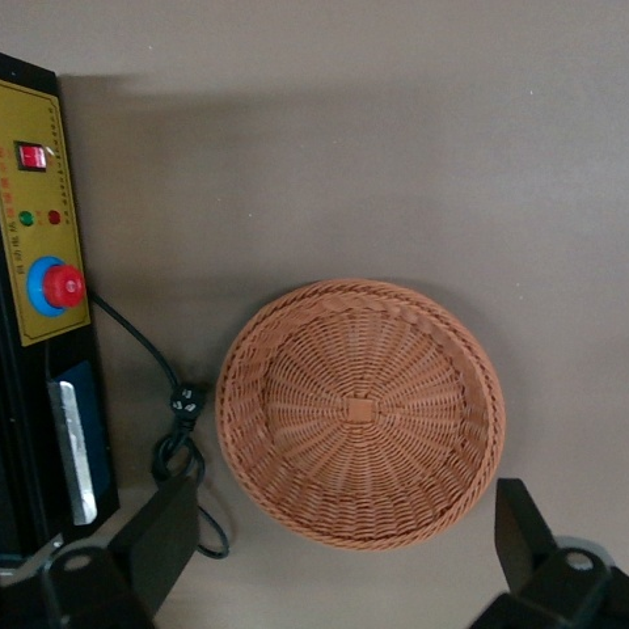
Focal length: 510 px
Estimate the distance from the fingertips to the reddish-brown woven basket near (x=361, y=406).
It's 38.6 cm.

